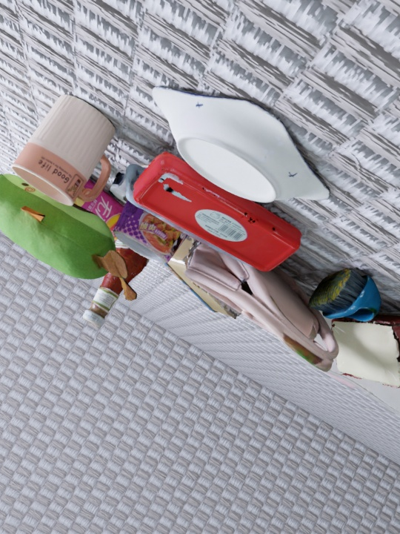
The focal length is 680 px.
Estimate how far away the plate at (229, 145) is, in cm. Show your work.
Endpoints: (156, 104), (329, 191)
Physical size ≈ 18.8 cm
Apparent size = √((329 - 156)² + (191 - 104)²) = 194 px
Distance = focal length · physical size / apparent size = 680 · 18.8 / 194 = 65.9 cm
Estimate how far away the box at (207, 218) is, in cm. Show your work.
Endpoints: (141, 172), (289, 257)
Physical size ≈ 20.3 cm
Apparent size = √((289 - 141)² + (257 - 172)²) = 171 px
Distance = focal length · physical size / apparent size = 680 · 20.3 / 171 = 80.7 cm
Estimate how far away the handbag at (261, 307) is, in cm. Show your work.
Endpoints: (193, 251), (338, 351)
Physical size ≈ 23.5 cm
Apparent size = √((338 - 193)² + (351 - 251)²) = 176 px
Distance = focal length · physical size / apparent size = 680 · 23.5 / 176 = 90.8 cm
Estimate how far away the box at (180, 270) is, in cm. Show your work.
Endpoints: (177, 247), (238, 315)
Physical size ≈ 13.9 cm
Apparent size = √((238 - 177)² + (315 - 247)²) = 91 px
Distance = focal length · physical size / apparent size = 680 · 13.9 / 91 = 103.9 cm
